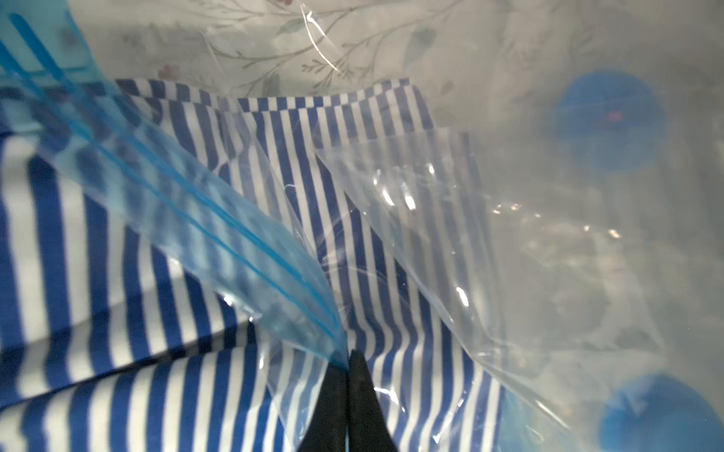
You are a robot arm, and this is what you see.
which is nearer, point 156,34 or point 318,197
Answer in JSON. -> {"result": "point 318,197"}
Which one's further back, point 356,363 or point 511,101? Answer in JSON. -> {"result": "point 511,101"}
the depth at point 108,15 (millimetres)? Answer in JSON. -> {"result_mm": 168}
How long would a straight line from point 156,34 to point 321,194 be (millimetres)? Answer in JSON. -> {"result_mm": 152}
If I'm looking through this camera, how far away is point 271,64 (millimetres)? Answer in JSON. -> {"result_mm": 163}
